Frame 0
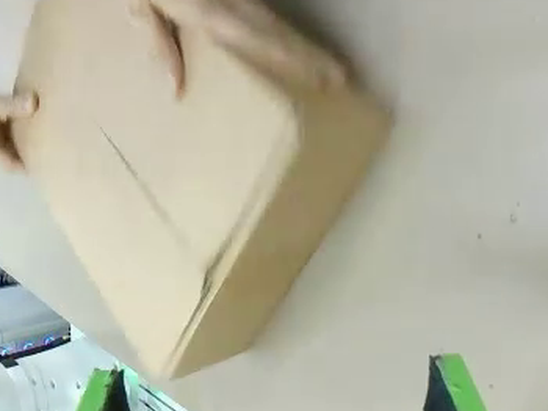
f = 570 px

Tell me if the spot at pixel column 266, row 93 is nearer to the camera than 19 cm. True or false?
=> False.
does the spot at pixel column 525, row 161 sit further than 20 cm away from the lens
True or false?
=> True.
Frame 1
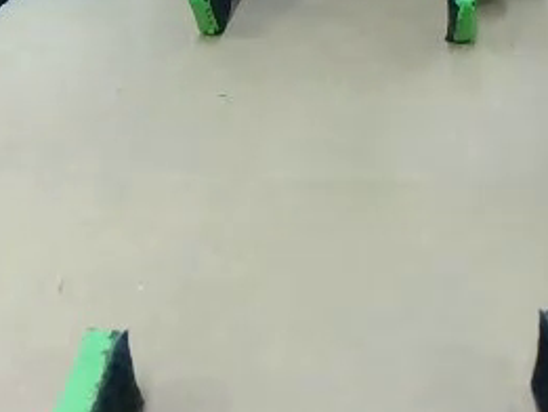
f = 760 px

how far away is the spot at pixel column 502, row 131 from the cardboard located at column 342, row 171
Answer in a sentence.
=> distance from the cardboard located at column 342, row 171 to the spot at pixel column 502, row 131 is roughly 4.6 cm
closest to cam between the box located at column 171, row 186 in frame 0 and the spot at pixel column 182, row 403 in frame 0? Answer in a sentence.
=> Of the box located at column 171, row 186 in frame 0 and the spot at pixel column 182, row 403 in frame 0, the shallower in depth is the box located at column 171, row 186 in frame 0.
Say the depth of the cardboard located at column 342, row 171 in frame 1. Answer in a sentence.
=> The camera is separated from the cardboard located at column 342, row 171 in frame 1 by 19.6 cm.
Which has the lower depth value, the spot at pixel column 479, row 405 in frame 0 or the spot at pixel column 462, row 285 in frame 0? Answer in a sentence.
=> Comparing the spot at pixel column 479, row 405 in frame 0 with the spot at pixel column 462, row 285 in frame 0, the nearer to the camera is the spot at pixel column 479, row 405 in frame 0.
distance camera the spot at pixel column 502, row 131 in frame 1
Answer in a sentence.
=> From the look of it, the spot at pixel column 502, row 131 in frame 1 is 20.0 cm from the camera.
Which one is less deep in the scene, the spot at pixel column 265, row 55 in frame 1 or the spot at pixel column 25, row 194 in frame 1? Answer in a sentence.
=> Between the spot at pixel column 265, row 55 in frame 1 and the spot at pixel column 25, row 194 in frame 1, the one more in the foreground is the spot at pixel column 25, row 194 in frame 1.
